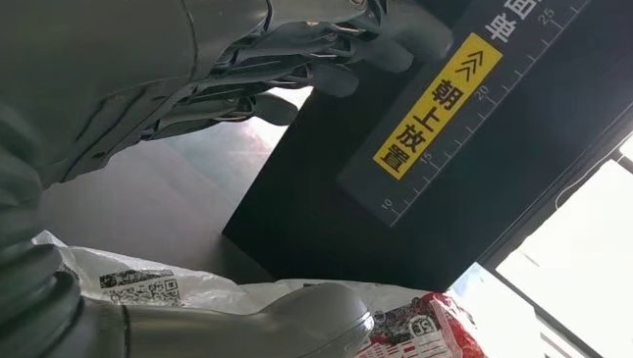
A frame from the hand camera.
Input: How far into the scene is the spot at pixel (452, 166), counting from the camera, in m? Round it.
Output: 0.24 m or so.
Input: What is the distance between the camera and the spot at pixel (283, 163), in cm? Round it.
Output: Maybe 28 cm.
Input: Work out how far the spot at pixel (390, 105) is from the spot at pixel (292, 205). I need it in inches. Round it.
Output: Roughly 4 in in a straight line.
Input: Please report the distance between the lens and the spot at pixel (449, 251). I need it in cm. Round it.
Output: Approximately 24 cm.
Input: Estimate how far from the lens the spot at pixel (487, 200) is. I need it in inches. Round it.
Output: The depth is 9 in.
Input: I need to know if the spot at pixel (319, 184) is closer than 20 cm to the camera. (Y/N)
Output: N
